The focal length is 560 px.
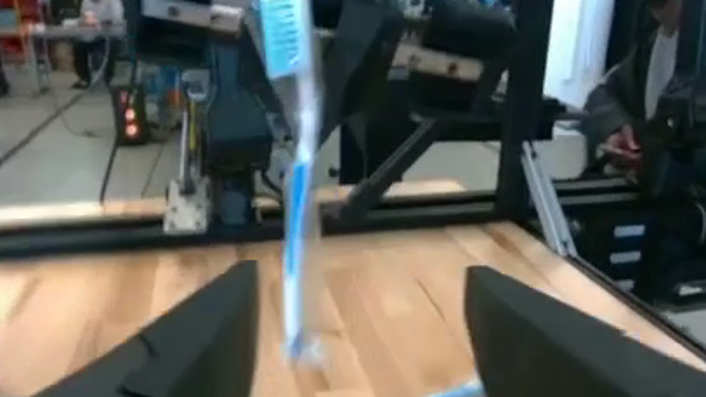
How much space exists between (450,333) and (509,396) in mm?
449

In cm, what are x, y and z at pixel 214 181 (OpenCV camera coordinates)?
(-16.2, -2.0, 64.5)

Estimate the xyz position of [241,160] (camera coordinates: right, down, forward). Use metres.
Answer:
(-0.126, -0.043, 0.628)

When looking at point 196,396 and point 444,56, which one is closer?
point 196,396

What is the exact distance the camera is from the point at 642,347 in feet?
0.243

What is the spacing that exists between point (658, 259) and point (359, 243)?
47.6 cm

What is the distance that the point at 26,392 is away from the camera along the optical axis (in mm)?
416

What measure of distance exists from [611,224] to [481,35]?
62.6 cm

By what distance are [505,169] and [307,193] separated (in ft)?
1.789

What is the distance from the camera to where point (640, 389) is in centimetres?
6.3

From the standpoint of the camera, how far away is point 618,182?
0.852 meters

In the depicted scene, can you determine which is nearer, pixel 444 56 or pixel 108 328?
pixel 444 56

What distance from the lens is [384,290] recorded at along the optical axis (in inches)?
23.37

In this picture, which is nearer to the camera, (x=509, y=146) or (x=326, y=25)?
(x=326, y=25)

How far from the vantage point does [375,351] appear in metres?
0.494

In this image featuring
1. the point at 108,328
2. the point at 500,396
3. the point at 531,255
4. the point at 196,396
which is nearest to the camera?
the point at 196,396

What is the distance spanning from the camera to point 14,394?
41.3 centimetres

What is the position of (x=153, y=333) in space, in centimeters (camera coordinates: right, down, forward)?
(-2.7, 1.8, 7.3)

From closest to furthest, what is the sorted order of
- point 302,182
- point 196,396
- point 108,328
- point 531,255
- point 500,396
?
point 196,396 < point 500,396 < point 302,182 < point 108,328 < point 531,255

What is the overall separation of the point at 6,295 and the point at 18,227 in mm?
132

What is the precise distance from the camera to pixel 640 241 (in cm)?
84.5

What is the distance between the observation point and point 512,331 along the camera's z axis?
3.43 inches
